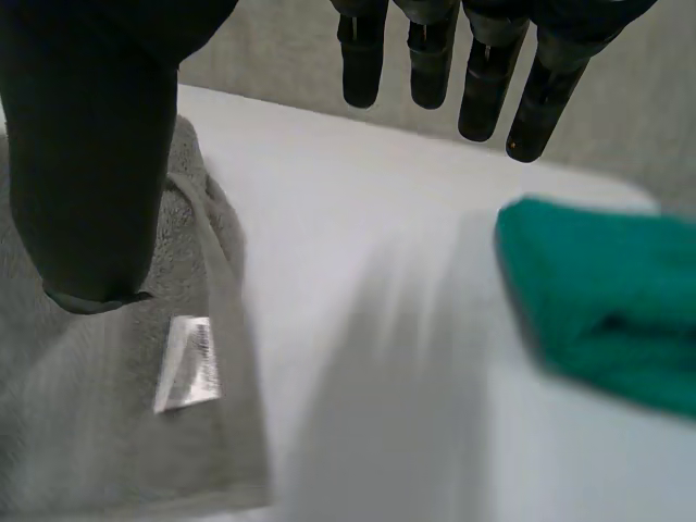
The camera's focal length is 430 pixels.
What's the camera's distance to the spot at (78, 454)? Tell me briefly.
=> 19.0 cm from the camera.
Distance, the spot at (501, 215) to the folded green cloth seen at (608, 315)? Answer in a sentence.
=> My estimate is 17.2 cm.
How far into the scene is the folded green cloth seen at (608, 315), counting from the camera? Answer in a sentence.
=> It's roughly 22.6 cm from the lens.
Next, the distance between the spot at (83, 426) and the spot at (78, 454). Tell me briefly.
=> Just about 1.4 cm.
